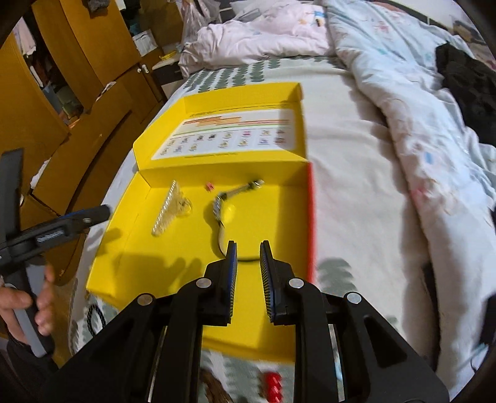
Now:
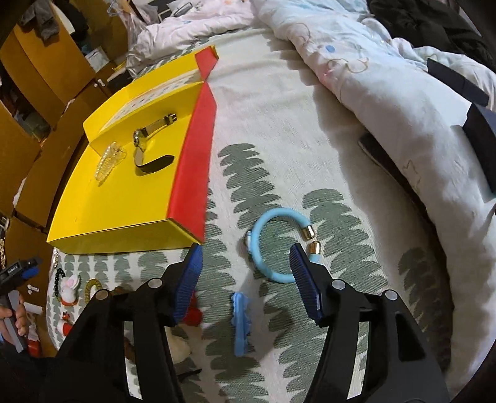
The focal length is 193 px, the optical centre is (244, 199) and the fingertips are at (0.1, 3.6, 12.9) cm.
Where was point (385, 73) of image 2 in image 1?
[467, 225]
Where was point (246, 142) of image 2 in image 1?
[342, 258]
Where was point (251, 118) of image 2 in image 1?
[347, 222]
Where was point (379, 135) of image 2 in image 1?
[439, 280]
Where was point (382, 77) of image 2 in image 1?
[463, 229]
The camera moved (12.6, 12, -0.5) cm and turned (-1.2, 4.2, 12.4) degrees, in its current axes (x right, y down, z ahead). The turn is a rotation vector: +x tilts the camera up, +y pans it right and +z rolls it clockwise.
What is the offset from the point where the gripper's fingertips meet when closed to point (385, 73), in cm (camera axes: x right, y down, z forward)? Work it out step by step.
In image 1: (467, 225)
Lens distortion: too large to triangulate
Depth by eye ≈ 14.7 cm
Right of the camera ≈ 17.1 cm
Down from the camera ≈ -15.3 cm
Offset = (right, down, depth) - fingertips = (17.1, -15.3, 14.7) - (0.1, 3.6, 12.9) = (17.0, -18.9, 1.8) cm
Is that point where the fingertips would close? no
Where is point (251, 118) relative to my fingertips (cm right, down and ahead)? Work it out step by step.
In image 1: (347, 222)
Lens distortion: too large to triangulate
Depth by eye ≈ 26.9 cm
Right of the camera ≈ 1.0 cm
Down from the camera ≈ -12.0 cm
Offset = (right, down, depth) - fingertips = (1.0, -12.0, 26.9) - (0.1, 3.6, 12.9) = (0.9, -15.6, 14.0) cm
Is that point where the fingertips would close? no
